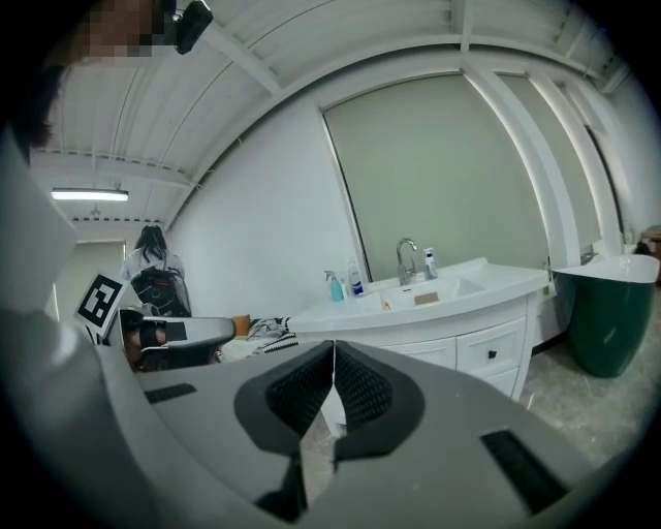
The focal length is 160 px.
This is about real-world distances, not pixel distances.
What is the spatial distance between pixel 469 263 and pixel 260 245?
5.240 feet

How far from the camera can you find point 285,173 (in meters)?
1.242

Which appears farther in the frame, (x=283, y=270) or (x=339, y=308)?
(x=283, y=270)

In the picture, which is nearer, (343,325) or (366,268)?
(343,325)

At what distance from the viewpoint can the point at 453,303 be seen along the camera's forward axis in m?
0.399

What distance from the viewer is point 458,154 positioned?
0.855 meters

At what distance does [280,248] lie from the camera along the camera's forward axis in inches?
50.47

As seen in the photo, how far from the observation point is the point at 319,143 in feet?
3.630

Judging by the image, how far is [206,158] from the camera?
5.186 feet

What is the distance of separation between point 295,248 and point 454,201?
125.7 cm

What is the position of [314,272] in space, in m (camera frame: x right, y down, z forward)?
(-0.133, 0.063, 1.163)

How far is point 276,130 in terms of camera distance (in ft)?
4.203

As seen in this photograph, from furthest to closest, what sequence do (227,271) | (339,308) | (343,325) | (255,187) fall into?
(227,271) > (255,187) > (339,308) > (343,325)

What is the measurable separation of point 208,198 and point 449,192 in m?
2.812

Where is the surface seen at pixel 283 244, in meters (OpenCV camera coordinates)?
(-0.407, -0.164, 1.267)

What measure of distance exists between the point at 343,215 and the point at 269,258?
76.1 cm

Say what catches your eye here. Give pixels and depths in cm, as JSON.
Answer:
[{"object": "spray bottle", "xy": [336, 288], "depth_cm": 97.6}]

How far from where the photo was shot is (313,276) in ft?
3.836
